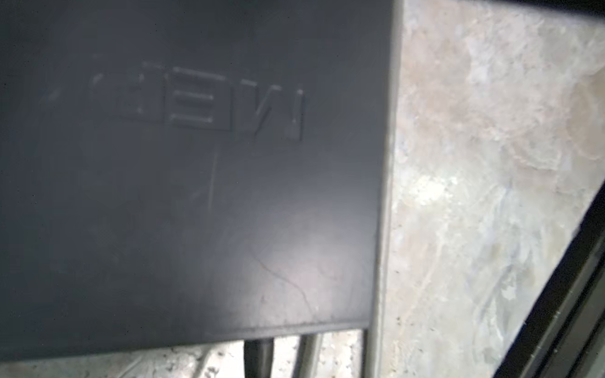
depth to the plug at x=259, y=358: 8.2 centimetres
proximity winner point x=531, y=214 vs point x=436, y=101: point x=436, y=101
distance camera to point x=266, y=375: 8.2 centimetres
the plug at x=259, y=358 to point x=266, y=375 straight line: 0.5 centimetres
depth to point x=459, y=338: 16.2 centimetres
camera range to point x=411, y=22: 12.8 centimetres
